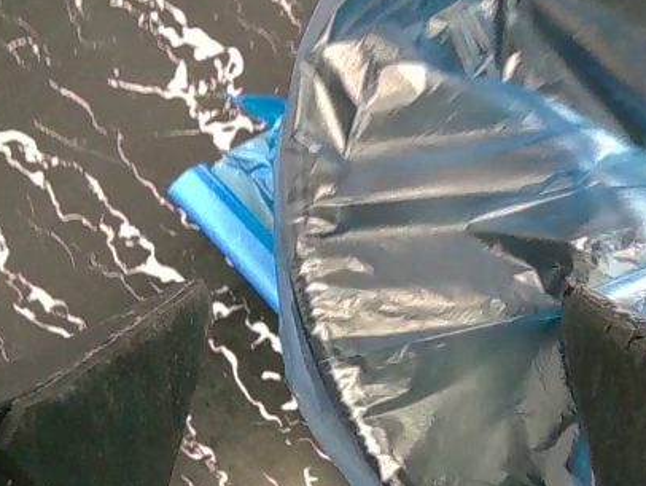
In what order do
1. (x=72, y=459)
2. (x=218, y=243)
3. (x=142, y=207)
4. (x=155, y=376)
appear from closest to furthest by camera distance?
(x=72, y=459) < (x=155, y=376) < (x=218, y=243) < (x=142, y=207)

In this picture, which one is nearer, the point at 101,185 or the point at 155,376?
the point at 155,376

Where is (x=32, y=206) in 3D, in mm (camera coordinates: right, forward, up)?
(-188, 423, 24)

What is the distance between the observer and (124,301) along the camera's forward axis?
41.0 centimetres

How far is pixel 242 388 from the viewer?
1.309 feet

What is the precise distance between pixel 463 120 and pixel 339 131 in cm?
3.4

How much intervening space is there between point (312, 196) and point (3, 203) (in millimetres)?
350

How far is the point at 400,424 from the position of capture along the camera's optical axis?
13.1 cm

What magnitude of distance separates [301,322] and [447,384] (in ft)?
0.12

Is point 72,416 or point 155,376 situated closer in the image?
point 72,416

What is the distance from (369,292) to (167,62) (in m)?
0.35

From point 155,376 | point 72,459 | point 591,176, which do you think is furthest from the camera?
point 591,176

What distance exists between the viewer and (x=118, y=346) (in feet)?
0.35

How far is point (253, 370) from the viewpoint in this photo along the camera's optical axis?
401mm

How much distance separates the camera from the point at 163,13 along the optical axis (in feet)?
1.47

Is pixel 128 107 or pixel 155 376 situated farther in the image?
pixel 128 107

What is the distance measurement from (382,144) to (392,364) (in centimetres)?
5.2

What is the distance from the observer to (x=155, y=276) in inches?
16.26

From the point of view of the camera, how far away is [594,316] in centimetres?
12.2

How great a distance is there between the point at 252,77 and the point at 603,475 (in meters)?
0.37

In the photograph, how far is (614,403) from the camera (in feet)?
0.36

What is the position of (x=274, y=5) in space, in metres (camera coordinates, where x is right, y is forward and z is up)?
(-0.035, 0.448, 0.172)

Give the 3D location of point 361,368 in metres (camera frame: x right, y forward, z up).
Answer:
(0.008, 0.133, -0.027)
